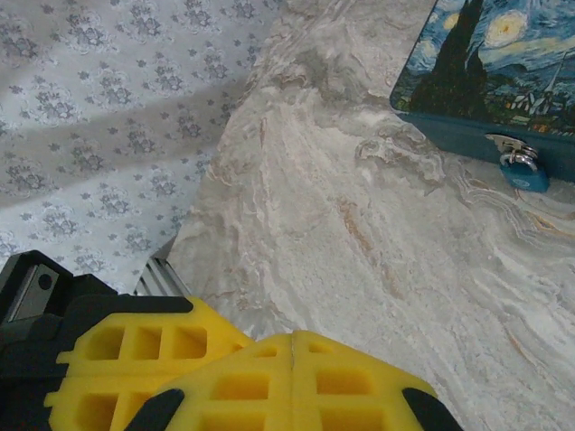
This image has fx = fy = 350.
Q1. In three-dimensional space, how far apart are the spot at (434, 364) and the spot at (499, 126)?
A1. 6.7 in

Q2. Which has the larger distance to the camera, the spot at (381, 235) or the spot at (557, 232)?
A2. The spot at (381, 235)

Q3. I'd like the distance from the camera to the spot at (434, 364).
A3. 10.1 in

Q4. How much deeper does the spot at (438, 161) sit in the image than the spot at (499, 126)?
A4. 4.0 in

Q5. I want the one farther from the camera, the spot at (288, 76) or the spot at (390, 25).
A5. The spot at (288, 76)

